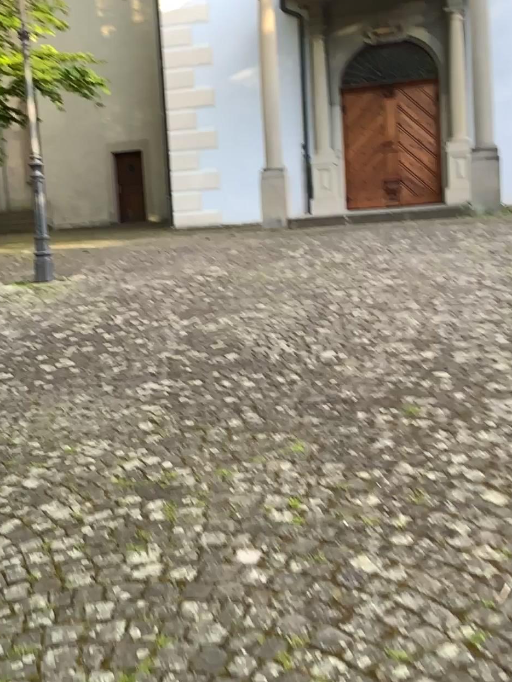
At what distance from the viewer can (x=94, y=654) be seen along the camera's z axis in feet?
7.03

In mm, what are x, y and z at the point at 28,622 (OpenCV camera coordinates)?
(-599, 739, 2316)

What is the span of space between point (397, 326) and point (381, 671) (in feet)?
10.2

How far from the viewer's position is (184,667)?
2.06 m

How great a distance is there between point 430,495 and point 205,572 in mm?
813

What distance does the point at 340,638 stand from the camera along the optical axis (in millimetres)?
2128

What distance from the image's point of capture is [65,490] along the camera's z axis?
10.5ft

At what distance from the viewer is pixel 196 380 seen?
444 cm

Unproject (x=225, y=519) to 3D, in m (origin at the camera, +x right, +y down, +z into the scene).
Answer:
(-0.10, 0.57, 2.83)

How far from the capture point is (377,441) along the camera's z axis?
11.1 ft

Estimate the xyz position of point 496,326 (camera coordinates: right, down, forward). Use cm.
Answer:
(127, -8, 473)

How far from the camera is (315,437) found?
3500 millimetres

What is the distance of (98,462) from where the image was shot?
346cm

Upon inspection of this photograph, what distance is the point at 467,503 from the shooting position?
2794 mm
